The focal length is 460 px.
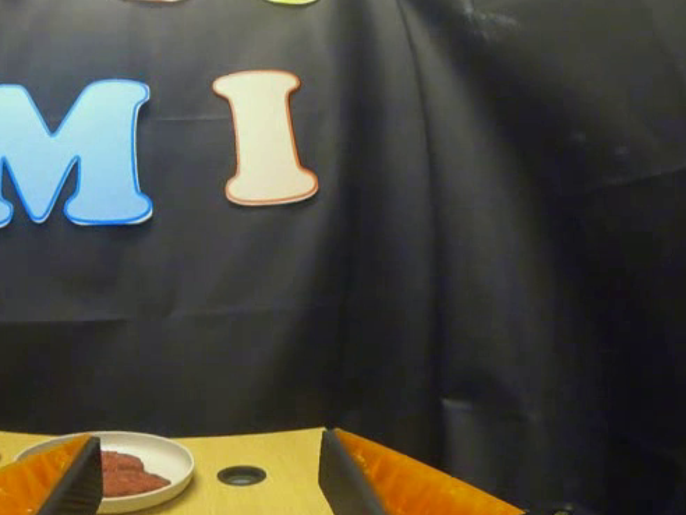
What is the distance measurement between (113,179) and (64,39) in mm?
366

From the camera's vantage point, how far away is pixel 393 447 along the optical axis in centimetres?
78.8

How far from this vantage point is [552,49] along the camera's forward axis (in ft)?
2.012

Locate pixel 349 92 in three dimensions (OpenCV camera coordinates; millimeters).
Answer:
(28, -370, 856)

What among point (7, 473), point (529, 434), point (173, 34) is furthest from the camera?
point (173, 34)

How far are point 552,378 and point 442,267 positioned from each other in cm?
29.8

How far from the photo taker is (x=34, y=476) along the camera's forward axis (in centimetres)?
9.1

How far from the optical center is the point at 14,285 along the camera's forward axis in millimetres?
592

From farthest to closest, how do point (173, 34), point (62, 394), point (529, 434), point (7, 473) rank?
1. point (173, 34)
2. point (529, 434)
3. point (62, 394)
4. point (7, 473)

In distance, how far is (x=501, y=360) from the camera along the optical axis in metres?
0.721

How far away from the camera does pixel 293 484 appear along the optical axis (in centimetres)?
44.5

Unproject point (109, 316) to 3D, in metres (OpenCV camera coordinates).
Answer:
(-0.367, 0.109, 0.654)

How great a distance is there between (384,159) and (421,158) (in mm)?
72

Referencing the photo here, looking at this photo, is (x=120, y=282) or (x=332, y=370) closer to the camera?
(x=120, y=282)

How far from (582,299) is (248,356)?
556mm

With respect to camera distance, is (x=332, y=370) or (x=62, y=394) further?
(x=332, y=370)

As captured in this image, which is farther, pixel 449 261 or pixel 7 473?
pixel 449 261

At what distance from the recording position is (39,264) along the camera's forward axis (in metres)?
0.614

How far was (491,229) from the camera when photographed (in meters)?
0.754

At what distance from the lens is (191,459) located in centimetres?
43.9

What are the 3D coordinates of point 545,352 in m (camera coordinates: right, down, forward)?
(0.339, 0.168, 0.679)

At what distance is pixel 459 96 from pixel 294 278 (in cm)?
49.5

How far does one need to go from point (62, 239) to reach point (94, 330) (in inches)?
7.11
